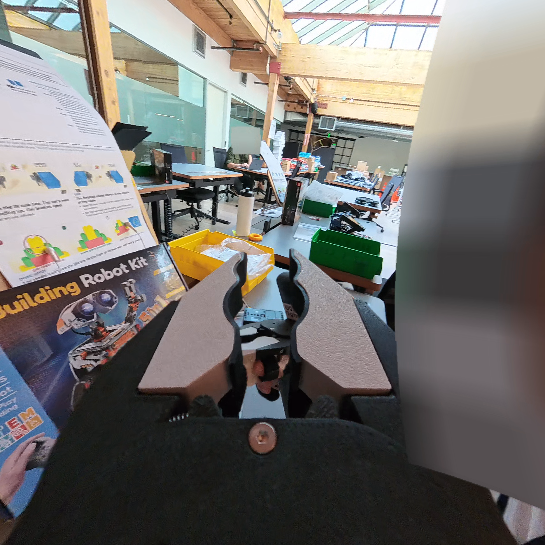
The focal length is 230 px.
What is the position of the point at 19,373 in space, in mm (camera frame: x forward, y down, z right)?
(260, 114, -286)

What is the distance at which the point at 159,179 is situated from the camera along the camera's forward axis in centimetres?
230.1

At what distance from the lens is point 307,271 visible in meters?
0.11

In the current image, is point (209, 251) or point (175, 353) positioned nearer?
point (175, 353)

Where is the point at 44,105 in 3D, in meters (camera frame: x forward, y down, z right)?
(0.384, -0.276, -0.376)

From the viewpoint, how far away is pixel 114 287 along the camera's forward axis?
0.36m

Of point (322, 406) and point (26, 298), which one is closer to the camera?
point (322, 406)

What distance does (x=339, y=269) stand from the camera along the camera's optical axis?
37.90 inches

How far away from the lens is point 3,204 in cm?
31.6

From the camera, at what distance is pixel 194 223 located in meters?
3.42

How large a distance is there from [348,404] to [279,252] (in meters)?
0.98

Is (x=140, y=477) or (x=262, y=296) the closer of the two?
(x=140, y=477)

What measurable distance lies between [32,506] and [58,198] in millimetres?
484

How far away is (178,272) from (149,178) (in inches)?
90.87

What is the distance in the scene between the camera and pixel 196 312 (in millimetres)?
88

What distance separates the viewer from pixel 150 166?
2373 mm

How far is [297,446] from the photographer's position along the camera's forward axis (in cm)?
4.8

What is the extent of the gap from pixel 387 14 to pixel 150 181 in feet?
18.76

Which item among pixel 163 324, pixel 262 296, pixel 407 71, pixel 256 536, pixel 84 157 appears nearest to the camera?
pixel 256 536

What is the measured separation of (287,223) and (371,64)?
5598 millimetres

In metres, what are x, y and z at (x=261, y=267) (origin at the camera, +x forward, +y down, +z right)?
(0.735, -0.015, -0.036)

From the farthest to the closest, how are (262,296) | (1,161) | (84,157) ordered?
(262,296)
(84,157)
(1,161)

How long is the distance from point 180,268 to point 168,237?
214.9cm
